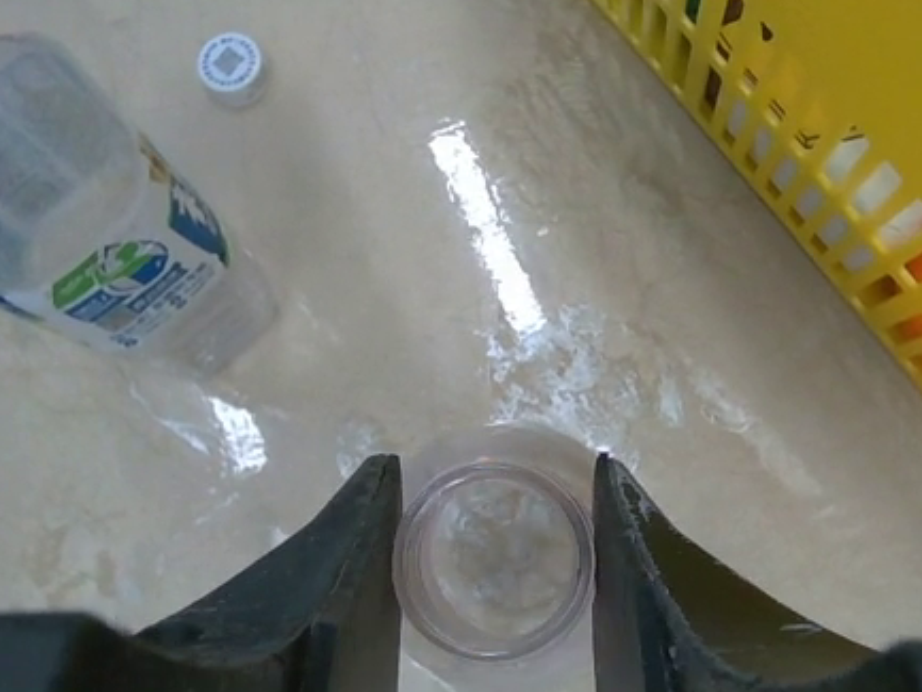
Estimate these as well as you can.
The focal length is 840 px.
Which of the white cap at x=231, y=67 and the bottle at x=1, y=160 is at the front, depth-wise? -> Pretty sure it's the bottle.
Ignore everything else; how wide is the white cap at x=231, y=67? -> About 0.030 meters.
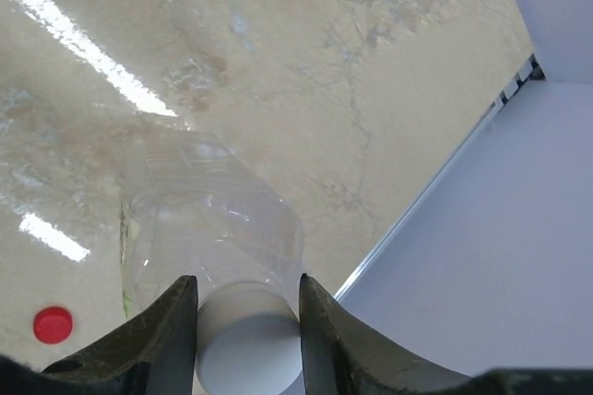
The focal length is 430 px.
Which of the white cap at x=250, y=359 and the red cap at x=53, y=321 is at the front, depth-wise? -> Pretty sure it's the white cap.
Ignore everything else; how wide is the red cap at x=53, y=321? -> About 0.032 meters.
